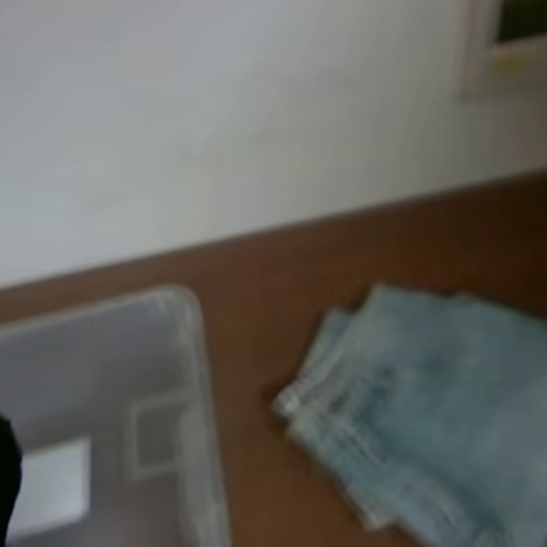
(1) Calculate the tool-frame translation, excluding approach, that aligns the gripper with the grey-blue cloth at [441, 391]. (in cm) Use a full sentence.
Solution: The sideways and vertical offset from the gripper's axis to the grey-blue cloth at [441, 391] is 14.0 cm right and 23.6 cm down.
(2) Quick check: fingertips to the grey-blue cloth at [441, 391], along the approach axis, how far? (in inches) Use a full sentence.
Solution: Ignoring sideways offset, the grey-blue cloth at [441, 391] is ahead of the fingertips along the gripper's pointing direction by 11.8 in.
